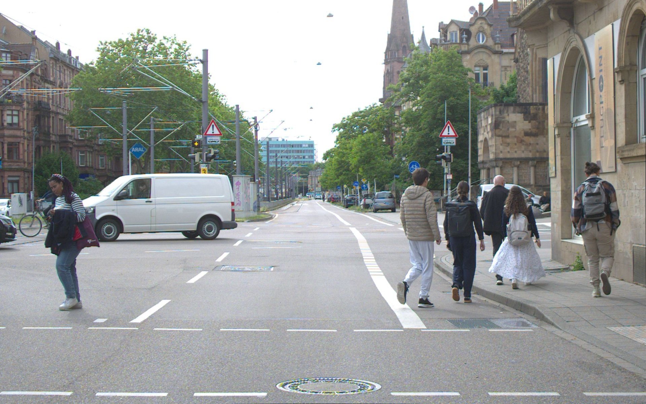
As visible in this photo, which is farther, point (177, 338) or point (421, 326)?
point (421, 326)

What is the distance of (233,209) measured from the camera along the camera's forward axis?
34.1 m

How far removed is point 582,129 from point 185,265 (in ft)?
26.6

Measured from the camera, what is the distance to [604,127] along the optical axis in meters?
18.4

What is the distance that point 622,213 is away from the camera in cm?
1449

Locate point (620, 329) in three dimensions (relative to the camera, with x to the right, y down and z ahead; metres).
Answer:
(3.17, 1.38, 12.21)

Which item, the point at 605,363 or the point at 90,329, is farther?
the point at 90,329

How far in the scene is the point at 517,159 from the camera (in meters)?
72.1

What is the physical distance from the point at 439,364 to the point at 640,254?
7611 millimetres

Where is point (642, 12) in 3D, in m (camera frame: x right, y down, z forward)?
(4.52, -2.59, 16.22)

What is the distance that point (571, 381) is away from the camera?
29.4 feet

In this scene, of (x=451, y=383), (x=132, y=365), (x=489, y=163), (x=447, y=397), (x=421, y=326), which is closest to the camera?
(x=447, y=397)

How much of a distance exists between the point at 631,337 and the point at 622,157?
6205mm

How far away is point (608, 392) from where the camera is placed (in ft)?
27.9

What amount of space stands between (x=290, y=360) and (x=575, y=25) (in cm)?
1223

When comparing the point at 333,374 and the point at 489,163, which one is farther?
the point at 489,163

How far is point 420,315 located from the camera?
14013 millimetres

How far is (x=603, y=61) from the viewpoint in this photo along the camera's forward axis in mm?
18349

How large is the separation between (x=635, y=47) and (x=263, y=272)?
839 cm

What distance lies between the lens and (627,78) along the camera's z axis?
1702 centimetres

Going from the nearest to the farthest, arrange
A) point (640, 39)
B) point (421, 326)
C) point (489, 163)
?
1. point (421, 326)
2. point (640, 39)
3. point (489, 163)

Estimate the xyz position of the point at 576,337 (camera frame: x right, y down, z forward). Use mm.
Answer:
(2622, 1426, 11832)

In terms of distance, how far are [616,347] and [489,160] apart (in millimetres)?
68275
